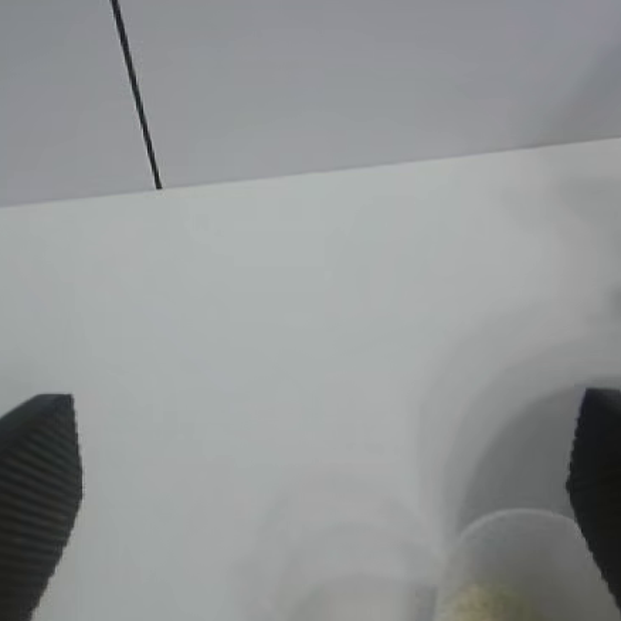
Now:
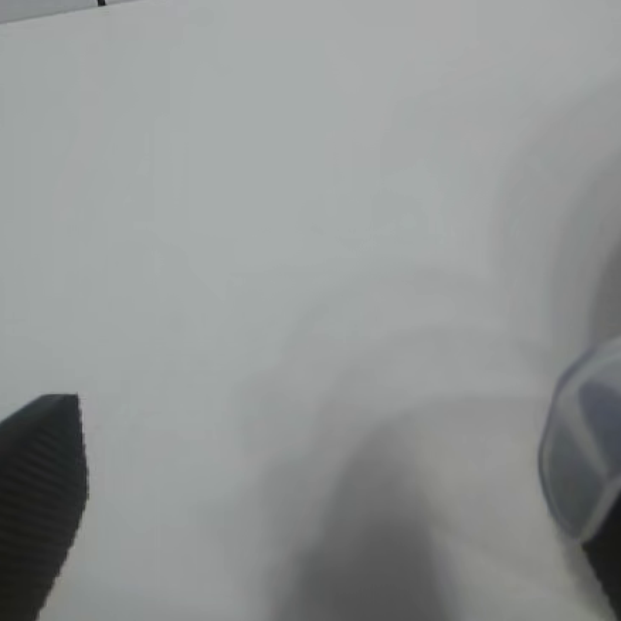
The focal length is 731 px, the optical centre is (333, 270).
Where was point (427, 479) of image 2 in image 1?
[351, 595]
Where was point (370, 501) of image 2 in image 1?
[319, 606]
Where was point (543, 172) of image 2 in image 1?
[442, 384]
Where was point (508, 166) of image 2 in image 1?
[421, 377]
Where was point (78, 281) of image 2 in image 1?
[146, 440]
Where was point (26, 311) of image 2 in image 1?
[114, 460]
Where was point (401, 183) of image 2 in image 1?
[353, 383]
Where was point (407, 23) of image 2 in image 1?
[368, 241]
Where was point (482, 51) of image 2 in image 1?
[416, 275]
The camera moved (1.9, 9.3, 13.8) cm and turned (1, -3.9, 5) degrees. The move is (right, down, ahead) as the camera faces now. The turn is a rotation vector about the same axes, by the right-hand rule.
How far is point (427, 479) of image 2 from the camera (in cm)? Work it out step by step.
In image 1: (351, 595)
Lens distortion: small
Corrected for the turn = (351, 595) rotated by (-1, 3.9, -5) degrees = (430, 607)
Shift in y = 607 - 479 = 128 px
Pixels from centre = 607 - 270 = 337 px
Depth = (focal length * move down - pixels from centre * move ahead) / shift = (731 * 9.3 - 337 * 13.8) / 128 = (6798.3 - 4650.6) / 128 = 2147.7 / 128 = 16.8 cm
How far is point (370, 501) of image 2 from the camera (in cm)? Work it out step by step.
In image 1: (319, 606)
Lens distortion: small
Corrected for the turn = (319, 606) rotated by (-1, 3.9, -5) degrees = (399, 620)
Shift in y = 620 - 501 = 119 px
Pixels from centre = 620 - 270 = 350 px
Depth = (focal length * move down - pixels from centre * move ahead) / shift = (731 * 9.3 - 350 * 13.8) / 119 = (6798.3 - 4830) / 119 = 1968.3 / 119 = 16.5 cm
